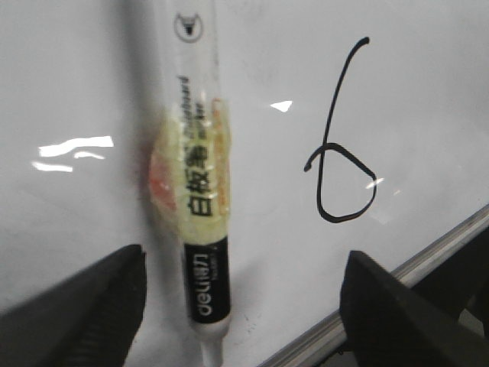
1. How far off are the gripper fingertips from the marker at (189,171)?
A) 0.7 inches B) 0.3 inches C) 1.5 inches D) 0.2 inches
C)
